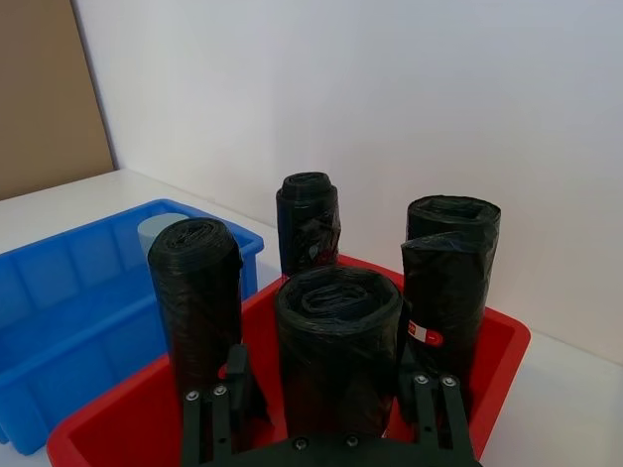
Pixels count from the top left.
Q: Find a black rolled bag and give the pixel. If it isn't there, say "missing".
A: (337, 332)
